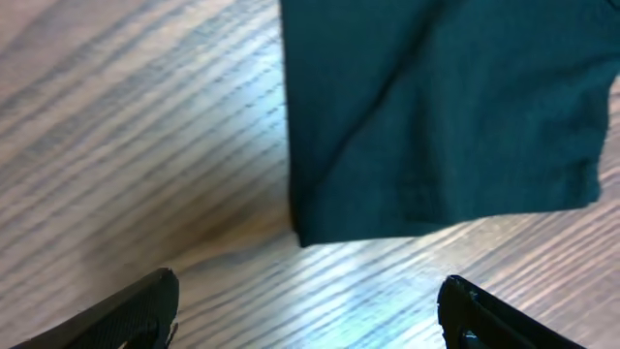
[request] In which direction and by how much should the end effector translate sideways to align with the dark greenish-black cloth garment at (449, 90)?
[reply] That's 6.4 cm to the right.
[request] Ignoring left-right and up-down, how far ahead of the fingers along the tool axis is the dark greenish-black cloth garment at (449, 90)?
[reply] 7.6 cm.
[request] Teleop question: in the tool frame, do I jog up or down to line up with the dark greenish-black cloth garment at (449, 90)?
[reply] Shift up.
